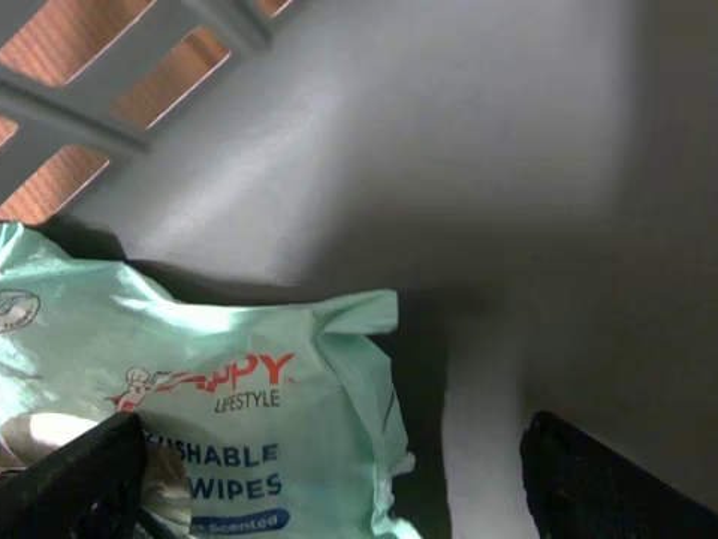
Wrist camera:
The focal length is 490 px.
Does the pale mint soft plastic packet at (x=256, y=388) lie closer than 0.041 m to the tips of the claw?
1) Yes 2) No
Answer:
1) Yes
